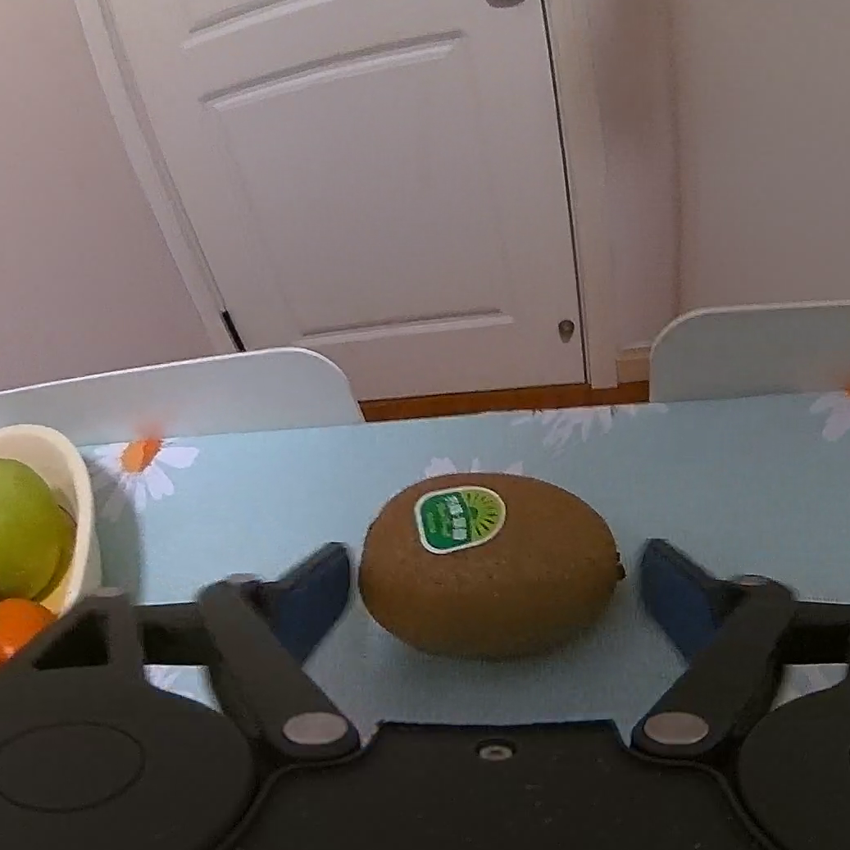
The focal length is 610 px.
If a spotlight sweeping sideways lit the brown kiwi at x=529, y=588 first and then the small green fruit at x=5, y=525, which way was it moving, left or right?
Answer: left
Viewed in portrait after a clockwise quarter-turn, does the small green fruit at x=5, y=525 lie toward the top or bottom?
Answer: top
